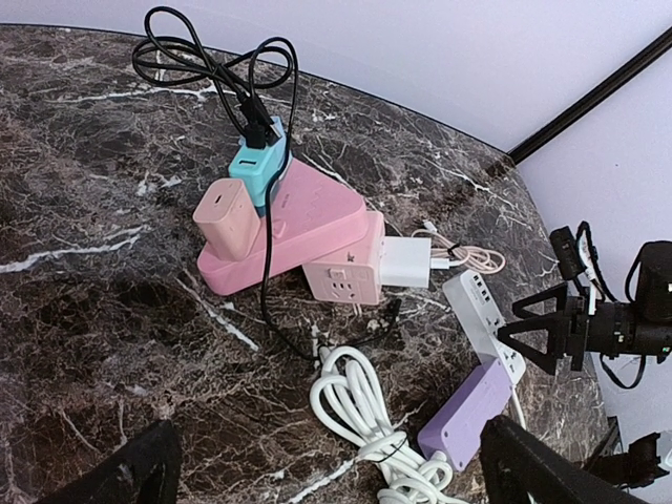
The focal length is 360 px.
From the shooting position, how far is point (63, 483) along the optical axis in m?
0.156

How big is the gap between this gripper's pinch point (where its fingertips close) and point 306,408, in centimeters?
19.7

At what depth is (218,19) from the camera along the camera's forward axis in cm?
39.4

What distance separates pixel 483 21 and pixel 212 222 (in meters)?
0.550

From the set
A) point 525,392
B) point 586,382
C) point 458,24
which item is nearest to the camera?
point 525,392

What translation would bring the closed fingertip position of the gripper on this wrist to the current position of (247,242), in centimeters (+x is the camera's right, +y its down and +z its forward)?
(-5.7, -6.2, 15.3)

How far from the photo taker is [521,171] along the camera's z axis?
34.25 inches

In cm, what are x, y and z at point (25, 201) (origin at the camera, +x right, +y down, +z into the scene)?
(-24.2, -4.2, 21.7)

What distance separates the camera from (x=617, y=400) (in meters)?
0.608

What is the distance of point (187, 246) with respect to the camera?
0.928 feet

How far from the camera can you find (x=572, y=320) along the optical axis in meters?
0.299

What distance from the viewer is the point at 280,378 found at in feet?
0.902

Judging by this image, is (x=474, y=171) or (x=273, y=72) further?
(x=474, y=171)

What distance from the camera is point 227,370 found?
0.841ft

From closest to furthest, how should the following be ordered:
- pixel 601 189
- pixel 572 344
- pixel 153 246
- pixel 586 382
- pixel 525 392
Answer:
pixel 153 246 < pixel 572 344 < pixel 525 392 < pixel 586 382 < pixel 601 189

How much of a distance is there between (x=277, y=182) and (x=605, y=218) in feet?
2.606

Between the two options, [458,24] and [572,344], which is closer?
[572,344]

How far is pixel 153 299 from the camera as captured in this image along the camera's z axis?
0.818 feet

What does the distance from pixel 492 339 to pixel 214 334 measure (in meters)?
0.316

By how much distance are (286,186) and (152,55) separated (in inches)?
10.27

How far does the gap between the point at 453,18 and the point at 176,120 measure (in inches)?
17.43

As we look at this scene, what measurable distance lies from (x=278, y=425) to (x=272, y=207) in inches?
6.72

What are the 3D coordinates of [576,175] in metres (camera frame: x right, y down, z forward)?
(0.621, -0.193, 0.733)

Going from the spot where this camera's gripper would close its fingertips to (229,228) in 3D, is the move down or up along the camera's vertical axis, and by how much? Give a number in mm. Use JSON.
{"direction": "up", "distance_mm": 70}

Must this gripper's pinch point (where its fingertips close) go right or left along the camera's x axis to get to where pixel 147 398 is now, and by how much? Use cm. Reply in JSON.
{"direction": "left", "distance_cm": 12.7}

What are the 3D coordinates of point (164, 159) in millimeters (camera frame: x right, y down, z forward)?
(-151, -88, 305)
